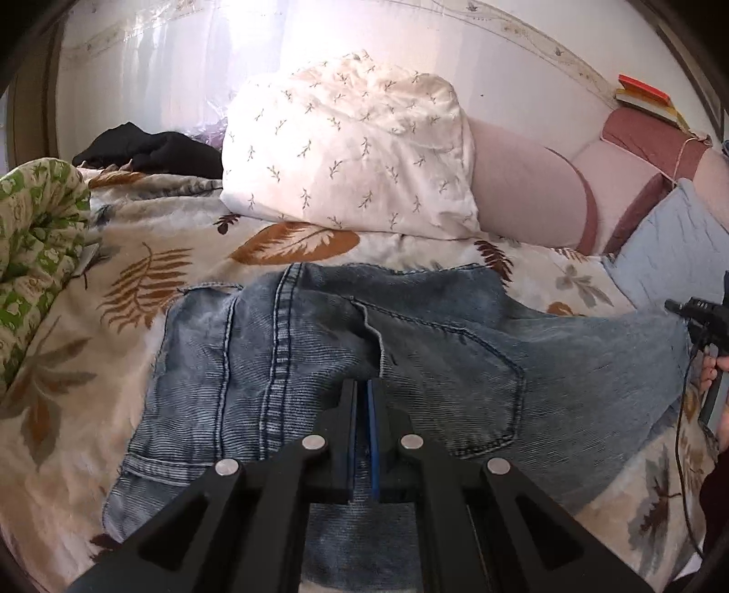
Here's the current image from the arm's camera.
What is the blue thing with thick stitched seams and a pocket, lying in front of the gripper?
It is a piece of denim clothing, probably a pair of jeans.
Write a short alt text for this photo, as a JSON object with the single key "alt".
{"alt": "A gripper reaching toward a denim garment on a bed with a leaf-print cover and several pillows"}
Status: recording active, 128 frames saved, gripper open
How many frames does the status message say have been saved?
The status message says 128 frames have been saved.
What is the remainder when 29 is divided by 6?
The remainder is 5.
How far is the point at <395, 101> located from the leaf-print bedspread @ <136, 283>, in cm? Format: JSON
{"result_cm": 42.9}
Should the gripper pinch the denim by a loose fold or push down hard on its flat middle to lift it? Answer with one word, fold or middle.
Fold
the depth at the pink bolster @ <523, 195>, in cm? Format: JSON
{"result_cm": 44.2}
